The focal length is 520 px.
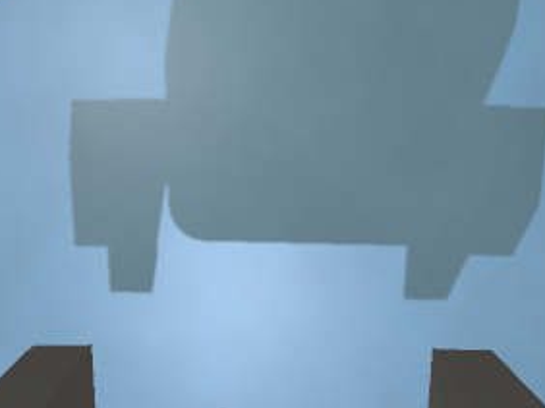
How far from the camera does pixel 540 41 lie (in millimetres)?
140

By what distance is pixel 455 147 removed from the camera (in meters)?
0.145

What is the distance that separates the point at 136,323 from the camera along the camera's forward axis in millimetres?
154

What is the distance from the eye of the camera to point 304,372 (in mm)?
156

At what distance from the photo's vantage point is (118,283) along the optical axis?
152mm

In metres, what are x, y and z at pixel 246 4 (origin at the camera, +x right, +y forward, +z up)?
(-0.007, 0.138, 0.052)

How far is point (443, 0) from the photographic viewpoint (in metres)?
0.138

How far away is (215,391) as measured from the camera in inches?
6.20

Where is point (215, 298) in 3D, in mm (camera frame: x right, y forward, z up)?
(-17, 152, -28)

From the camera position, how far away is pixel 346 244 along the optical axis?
0.149 m

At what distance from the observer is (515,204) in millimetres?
147
